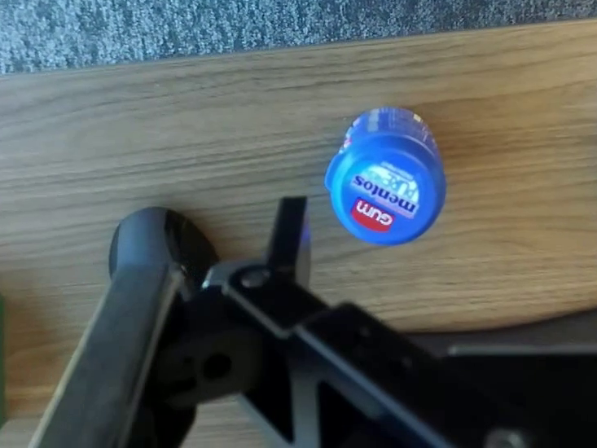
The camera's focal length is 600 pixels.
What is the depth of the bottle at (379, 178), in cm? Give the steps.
Real size ≈ 5.4 cm
Endpoints: (331, 195), (439, 159)
Size in the image = sqrt((439 - 331)^2 + (195 - 159)^2) = 114 px
Depth = focal length * real size / size in the image = 600 * 5.4 / 114 = 28.4 cm
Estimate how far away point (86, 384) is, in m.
0.087
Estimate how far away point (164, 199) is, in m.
0.395
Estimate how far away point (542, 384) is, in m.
0.089
